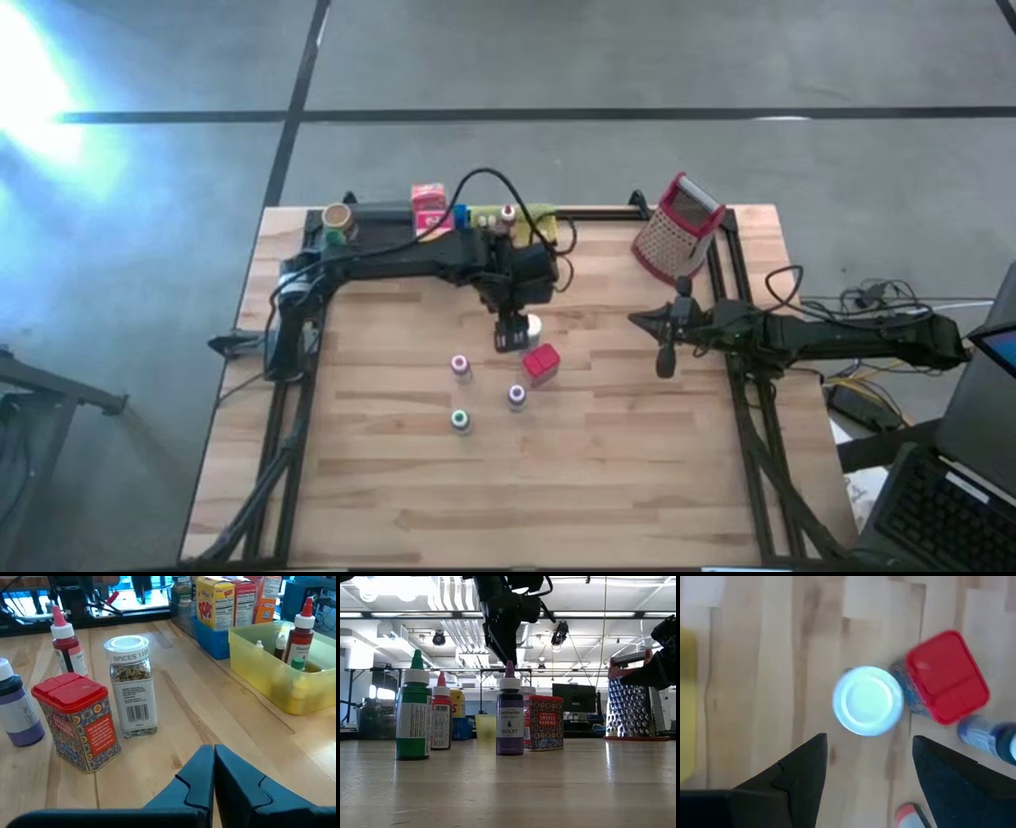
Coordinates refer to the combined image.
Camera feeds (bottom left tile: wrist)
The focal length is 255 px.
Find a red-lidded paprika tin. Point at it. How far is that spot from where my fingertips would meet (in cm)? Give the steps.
Where the fingertips would meet: at (219, 760), depth ≈ 10.9 cm
Red-lidded paprika tin: at (77, 721), depth ≈ 22.1 cm
Ahead = object depth − fingertip depth = 22.1 − 10.9 = 11.2 cm
Right of the fingertips ≈ -11.2 cm
Down from the fingertips ≈ -1.4 cm
Total distance = √(ahead² + right² + down²) = √(11.2² + (-11.2)² + (-1.4)²) = 15.9 cm
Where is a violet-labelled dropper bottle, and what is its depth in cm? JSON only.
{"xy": [7, 703], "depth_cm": 25.5}
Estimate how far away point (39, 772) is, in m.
0.257
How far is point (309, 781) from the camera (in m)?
0.248
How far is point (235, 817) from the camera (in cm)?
7.5
